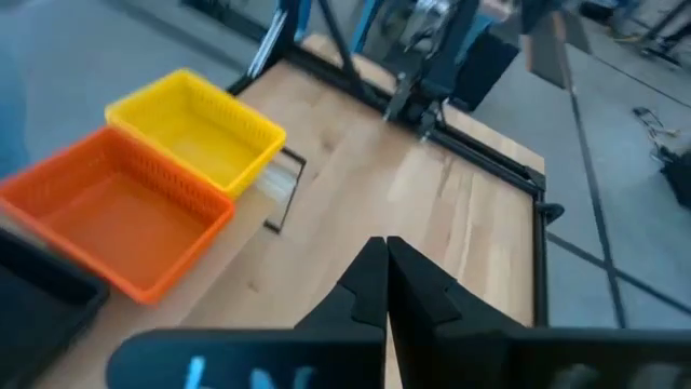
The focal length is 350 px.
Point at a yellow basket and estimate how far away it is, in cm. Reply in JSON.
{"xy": [202, 129], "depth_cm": 43.2}
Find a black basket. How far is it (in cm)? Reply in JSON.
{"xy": [54, 296], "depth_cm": 29.7}
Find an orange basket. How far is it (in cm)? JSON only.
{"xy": [116, 205], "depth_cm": 34.7}
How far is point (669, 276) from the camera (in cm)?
234.3
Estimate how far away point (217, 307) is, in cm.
46.8
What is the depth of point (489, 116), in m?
2.83
